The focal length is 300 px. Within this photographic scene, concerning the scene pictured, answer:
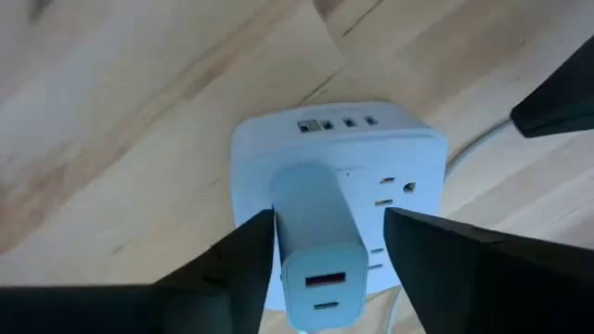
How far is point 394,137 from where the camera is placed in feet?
0.42

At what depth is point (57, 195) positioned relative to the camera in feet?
0.48

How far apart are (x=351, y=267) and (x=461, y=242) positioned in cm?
3.6

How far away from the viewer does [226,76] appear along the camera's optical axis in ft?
0.45

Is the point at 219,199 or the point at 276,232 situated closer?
the point at 276,232

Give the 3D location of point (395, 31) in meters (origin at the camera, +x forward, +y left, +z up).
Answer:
(0.144, -0.047, 0.066)

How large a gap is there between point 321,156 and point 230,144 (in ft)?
0.18

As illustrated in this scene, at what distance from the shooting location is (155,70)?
129mm

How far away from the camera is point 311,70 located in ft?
0.48

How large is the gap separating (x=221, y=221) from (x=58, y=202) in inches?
3.21

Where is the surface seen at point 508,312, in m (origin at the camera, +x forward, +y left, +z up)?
(0.051, -0.036, -0.025)

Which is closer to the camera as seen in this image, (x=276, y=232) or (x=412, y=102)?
(x=276, y=232)

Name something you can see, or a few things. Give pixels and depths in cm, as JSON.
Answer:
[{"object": "pale blue-white USB charger block", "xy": [314, 243], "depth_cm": 9.2}]

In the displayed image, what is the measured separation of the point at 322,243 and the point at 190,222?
4.26 inches

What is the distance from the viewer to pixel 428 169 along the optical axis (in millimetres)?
137

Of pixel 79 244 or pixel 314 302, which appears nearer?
pixel 314 302

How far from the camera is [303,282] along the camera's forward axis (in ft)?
0.31

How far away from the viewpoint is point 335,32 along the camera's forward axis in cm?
13.8
